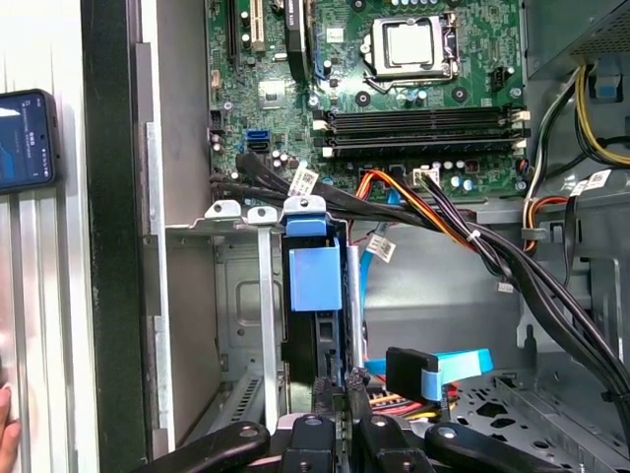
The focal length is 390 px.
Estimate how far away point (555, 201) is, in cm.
27.2
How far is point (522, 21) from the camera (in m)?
0.305
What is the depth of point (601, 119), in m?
0.309
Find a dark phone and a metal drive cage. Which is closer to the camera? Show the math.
Dark phone: at (26, 138), depth ≈ 31.0 cm
Metal drive cage: at (268, 315), depth ≈ 16.5 cm
Depths: 16.5 < 31.0
Closer: metal drive cage
